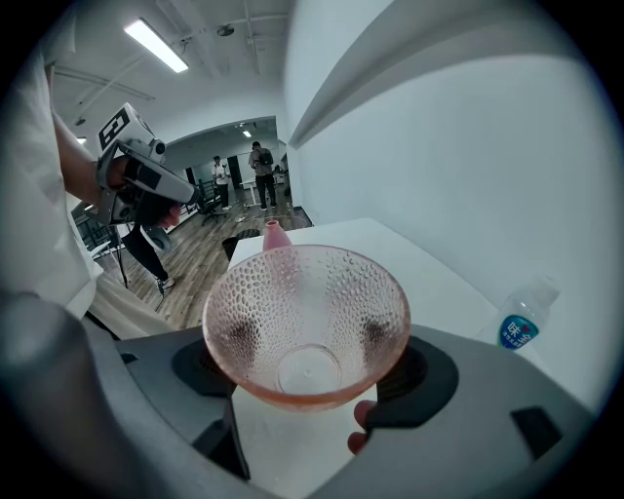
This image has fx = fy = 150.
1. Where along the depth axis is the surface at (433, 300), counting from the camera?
approximately 10.0 inches
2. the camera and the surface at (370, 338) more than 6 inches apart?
no
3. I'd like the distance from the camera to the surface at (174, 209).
approximately 6.4 inches
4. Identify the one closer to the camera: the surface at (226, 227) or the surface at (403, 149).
the surface at (403, 149)
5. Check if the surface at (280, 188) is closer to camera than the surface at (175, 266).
no
